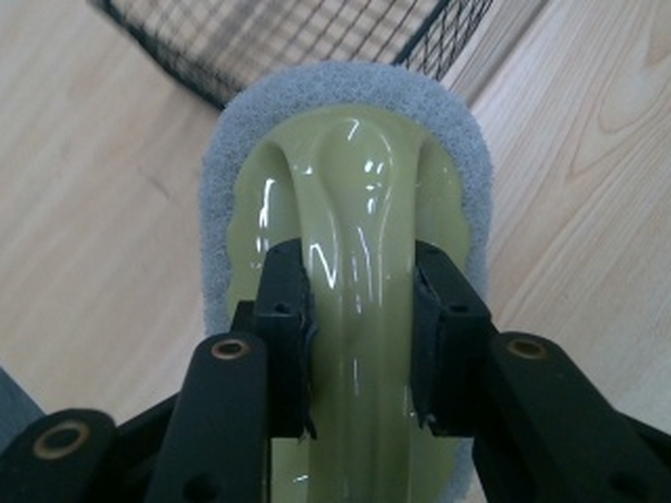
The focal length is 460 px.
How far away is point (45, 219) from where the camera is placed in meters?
0.283

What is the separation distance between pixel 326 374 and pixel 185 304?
193mm

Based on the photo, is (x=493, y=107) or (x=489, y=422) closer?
(x=489, y=422)

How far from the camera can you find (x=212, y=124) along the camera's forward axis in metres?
0.276

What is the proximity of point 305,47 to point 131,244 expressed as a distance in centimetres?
16.1

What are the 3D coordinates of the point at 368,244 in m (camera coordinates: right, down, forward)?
(0.006, -0.001, 0.087)

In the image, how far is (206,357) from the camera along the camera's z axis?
0.225 feet

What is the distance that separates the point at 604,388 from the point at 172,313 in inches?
8.97

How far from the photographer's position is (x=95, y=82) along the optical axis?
29.5 centimetres

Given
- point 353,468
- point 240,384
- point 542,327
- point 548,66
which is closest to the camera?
point 240,384

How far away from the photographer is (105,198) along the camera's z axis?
27.9cm

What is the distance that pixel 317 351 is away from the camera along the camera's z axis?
0.283 feet

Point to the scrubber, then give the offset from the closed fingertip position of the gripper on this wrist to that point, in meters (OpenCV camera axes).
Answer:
(349,158), offset (0.000, -0.026, -0.024)

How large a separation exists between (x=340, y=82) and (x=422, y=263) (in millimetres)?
44

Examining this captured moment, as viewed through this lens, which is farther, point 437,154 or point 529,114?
point 529,114

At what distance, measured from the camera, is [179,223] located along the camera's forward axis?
269mm

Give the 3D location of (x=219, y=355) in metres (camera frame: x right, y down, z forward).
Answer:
(-0.018, 0.016, 0.070)

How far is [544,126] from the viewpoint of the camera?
9.79 inches
